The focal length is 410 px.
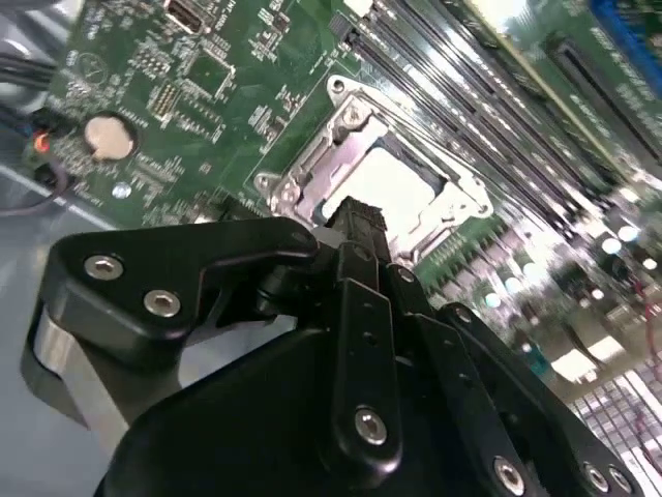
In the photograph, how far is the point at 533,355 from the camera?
0.259 meters

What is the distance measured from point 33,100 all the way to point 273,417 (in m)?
0.205

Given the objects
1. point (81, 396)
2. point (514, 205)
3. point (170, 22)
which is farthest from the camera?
point (514, 205)

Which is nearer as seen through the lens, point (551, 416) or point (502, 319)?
point (551, 416)

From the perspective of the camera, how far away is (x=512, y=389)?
10.0 cm

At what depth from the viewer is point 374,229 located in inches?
5.85

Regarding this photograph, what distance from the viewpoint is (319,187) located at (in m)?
0.192

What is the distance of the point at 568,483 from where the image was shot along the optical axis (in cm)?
7.8

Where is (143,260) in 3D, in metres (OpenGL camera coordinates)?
(-0.036, -0.003, -0.080)

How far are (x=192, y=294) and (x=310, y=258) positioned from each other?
0.133 ft

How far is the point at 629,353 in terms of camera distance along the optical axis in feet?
0.733

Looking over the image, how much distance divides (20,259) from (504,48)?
0.776 ft

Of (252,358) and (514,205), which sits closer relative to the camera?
(252,358)

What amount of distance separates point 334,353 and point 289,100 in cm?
13.1

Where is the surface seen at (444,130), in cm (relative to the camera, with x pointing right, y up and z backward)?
(5.2, 5.1, -18.4)

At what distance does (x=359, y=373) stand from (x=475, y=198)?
0.151 meters

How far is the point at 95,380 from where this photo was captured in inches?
2.67

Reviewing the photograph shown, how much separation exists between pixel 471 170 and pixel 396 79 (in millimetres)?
57

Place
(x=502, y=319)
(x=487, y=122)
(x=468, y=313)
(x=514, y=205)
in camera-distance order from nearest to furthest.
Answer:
1. (x=468, y=313)
2. (x=487, y=122)
3. (x=514, y=205)
4. (x=502, y=319)

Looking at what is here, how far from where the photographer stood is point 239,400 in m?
0.066

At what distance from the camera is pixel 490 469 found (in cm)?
6.5

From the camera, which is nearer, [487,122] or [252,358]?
[252,358]

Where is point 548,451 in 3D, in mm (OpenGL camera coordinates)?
(47, -44, -87)
